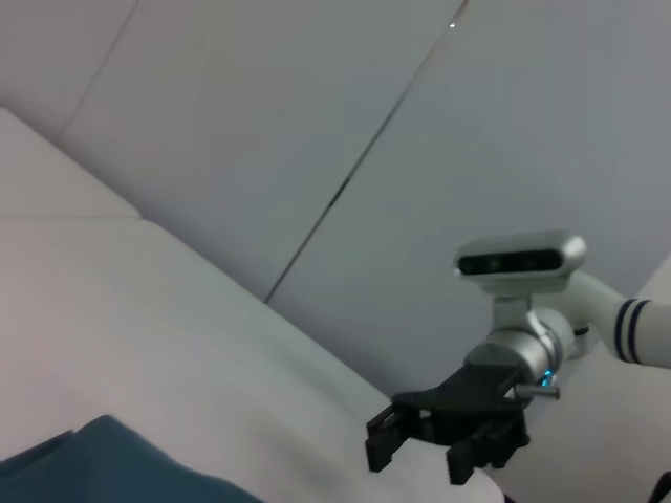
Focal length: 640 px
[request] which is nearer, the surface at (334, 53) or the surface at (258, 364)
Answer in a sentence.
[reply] The nearer to the camera, of the surface at (334, 53) and the surface at (258, 364), is the surface at (258, 364).
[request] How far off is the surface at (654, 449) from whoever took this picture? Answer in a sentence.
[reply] Along the camera's viewing axis, the surface at (654, 449) is 1726 mm out.
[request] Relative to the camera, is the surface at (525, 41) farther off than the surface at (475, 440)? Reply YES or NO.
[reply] YES
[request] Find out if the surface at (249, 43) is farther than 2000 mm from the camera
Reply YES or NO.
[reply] NO
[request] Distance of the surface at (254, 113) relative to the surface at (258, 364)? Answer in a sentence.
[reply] The surface at (258, 364) and the surface at (254, 113) are 380 mm apart.
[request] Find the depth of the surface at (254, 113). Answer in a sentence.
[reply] The estimated depth of the surface at (254, 113) from the camera is 894 mm.
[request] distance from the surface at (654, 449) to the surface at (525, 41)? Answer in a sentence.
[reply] A straight line from the surface at (654, 449) to the surface at (525, 41) would be 1357 mm long.
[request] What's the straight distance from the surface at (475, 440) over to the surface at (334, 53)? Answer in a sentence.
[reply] The segment joining the surface at (475, 440) and the surface at (334, 53) has a length of 602 mm.
